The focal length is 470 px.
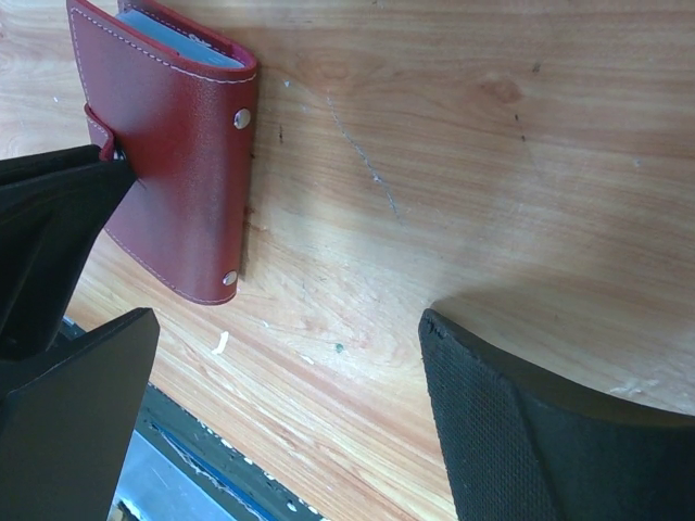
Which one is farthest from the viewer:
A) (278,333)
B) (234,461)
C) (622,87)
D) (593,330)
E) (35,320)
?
(234,461)

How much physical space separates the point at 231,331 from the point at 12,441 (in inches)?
6.65

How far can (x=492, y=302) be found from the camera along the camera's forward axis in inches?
5.32

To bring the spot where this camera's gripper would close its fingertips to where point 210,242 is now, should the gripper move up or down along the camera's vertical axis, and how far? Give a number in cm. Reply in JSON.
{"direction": "up", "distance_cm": 2.6}

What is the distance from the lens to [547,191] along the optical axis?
0.365 ft

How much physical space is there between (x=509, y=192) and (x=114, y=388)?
4.27 inches

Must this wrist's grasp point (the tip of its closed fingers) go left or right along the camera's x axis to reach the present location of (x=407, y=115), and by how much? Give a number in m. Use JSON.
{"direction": "right", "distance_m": 0.036}

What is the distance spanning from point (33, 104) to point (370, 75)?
0.24 m

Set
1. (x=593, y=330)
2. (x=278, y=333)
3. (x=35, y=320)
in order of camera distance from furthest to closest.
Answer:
(x=278, y=333)
(x=35, y=320)
(x=593, y=330)

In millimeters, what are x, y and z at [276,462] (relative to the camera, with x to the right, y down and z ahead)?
(-45, 127, 290)

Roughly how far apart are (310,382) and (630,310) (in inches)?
5.53

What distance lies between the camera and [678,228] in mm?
100

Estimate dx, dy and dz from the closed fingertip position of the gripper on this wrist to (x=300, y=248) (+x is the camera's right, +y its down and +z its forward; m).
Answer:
(0.003, -0.023, 0.026)

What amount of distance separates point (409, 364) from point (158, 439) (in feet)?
1.19

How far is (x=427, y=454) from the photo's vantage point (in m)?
0.19

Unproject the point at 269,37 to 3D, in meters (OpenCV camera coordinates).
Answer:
(-0.023, -0.066, 0.135)

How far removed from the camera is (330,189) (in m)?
0.15

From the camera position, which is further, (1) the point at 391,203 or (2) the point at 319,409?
(2) the point at 319,409

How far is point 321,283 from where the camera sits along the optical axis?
0.579ft

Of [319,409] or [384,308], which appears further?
[319,409]

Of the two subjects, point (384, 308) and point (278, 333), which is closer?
point (384, 308)

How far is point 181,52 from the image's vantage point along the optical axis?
0.13 m

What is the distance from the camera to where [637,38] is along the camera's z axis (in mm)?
89

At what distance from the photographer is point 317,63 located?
13.0 centimetres

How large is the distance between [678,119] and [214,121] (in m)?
0.11

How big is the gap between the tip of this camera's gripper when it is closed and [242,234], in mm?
58

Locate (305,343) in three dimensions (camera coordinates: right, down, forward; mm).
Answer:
(-19, 36, 203)
